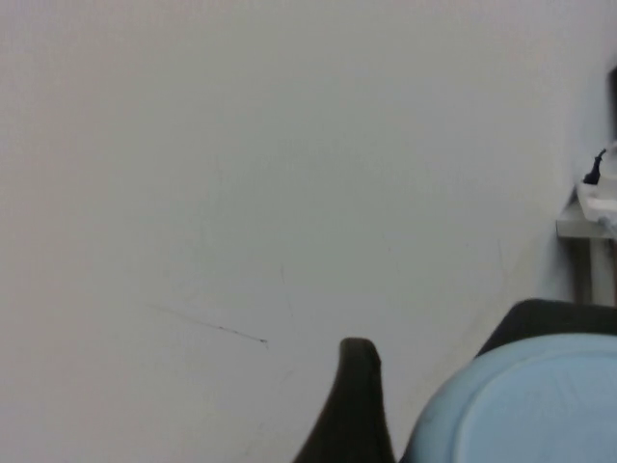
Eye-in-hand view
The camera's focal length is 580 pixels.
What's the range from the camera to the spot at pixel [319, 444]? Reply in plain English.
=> It's 3.0 inches away.
